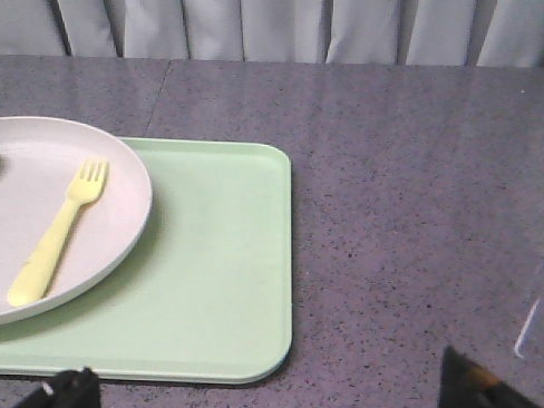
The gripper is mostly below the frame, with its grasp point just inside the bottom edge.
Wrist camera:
[INFO] the tray at x=193, y=309 left/right of gripper: left
[INFO] the tray at x=193, y=309 forward separation from the gripper tips along the gripper's axis: 0.233 m
[INFO] the fork at x=29, y=287 camera range: 0.381 m
[INFO] the fork at x=29, y=287 left-right relation to gripper: left
